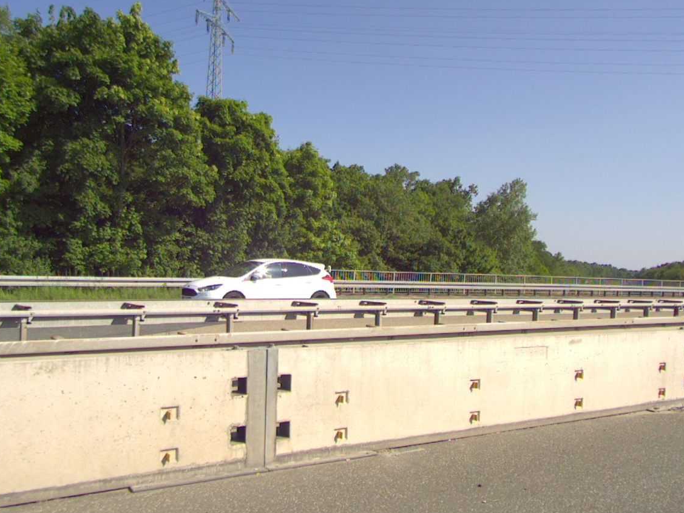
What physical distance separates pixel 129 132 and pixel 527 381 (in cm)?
2063

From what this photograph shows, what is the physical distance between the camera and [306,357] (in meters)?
4.62

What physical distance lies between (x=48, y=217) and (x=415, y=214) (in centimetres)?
3707

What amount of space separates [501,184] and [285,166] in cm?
4535

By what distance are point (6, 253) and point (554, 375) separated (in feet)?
61.0

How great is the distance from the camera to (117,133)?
895 inches

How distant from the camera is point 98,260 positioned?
2357cm

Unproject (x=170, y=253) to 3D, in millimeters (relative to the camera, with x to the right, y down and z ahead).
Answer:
(-7508, -139, 25309)

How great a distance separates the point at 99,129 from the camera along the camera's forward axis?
67.2ft

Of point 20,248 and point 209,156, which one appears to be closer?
point 20,248

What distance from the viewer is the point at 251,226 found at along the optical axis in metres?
27.6

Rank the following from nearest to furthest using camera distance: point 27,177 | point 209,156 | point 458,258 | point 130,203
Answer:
point 27,177 < point 130,203 < point 209,156 < point 458,258

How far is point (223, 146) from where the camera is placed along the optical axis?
83.4 ft

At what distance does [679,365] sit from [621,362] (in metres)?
1.08

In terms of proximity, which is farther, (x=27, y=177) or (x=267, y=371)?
(x=27, y=177)

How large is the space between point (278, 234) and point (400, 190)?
29220mm

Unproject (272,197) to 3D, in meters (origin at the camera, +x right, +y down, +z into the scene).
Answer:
(-3.39, -2.71, 28.58)

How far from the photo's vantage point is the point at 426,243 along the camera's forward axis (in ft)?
166

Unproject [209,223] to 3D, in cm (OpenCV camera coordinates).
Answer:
(-592, -140, 2611)

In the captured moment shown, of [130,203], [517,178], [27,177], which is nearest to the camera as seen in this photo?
[27,177]

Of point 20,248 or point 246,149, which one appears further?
point 246,149

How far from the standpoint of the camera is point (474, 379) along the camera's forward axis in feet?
18.5

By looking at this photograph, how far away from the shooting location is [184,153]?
945 inches
